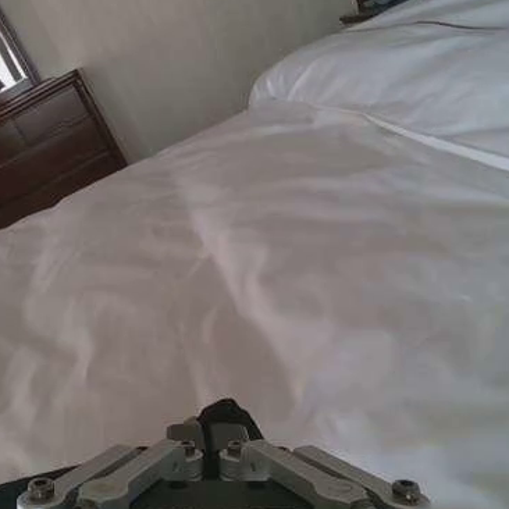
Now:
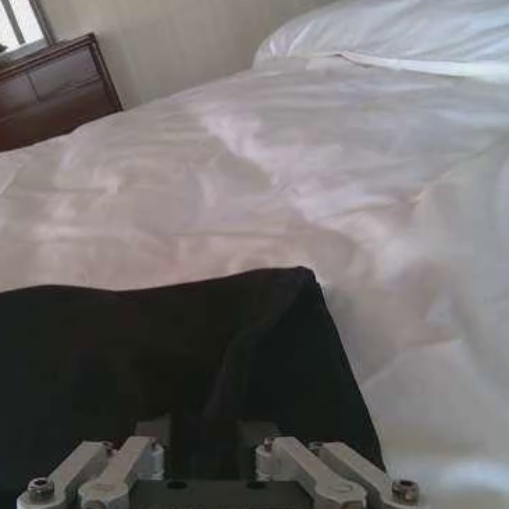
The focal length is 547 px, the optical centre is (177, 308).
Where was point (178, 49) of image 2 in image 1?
[169, 72]
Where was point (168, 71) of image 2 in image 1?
[162, 96]
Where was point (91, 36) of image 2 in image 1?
[75, 73]
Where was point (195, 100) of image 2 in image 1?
[185, 167]
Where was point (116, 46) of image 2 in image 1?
[104, 79]
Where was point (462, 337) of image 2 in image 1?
out of view
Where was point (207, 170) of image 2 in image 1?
[201, 345]
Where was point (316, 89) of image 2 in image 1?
[333, 183]
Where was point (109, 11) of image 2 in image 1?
[92, 42]
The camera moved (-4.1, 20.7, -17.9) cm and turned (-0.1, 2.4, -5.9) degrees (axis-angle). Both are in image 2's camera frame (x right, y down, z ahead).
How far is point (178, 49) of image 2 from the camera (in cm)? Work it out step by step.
Same point in image 1: (169, 72)
Lens distortion: small
Without the rotation = (169, 72) rotated by (0.1, -2.4, 5.9) degrees = (170, 70)
Disparity in y = 70 - 49 = 21 px
Pixels from centre = 70 - 308 = -238 px
Depth = (focal length * move down - pixels from centre * move ahead) / disparity = (547 * 20.7 - (-238) * (-17.9)) / 21 = (11322.9 - 4260.2) / 21 = 7062.7 / 21 = 336.3 cm
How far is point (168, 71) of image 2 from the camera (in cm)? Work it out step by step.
Same point in image 1: (162, 96)
Lens distortion: small
Without the rotation = (162, 96) rotated by (0.1, -2.4, 5.9) degrees = (161, 93)
Disparity in y = 93 - 71 = 22 px
Pixels from centre = 93 - 308 = -215 px
Depth = (focal length * move down - pixels from centre * move ahead) / disparity = (547 * 20.7 - (-215) * (-17.9)) / 22 = (11322.9 - 3848.5) / 22 = 7474.4 / 22 = 339.7 cm
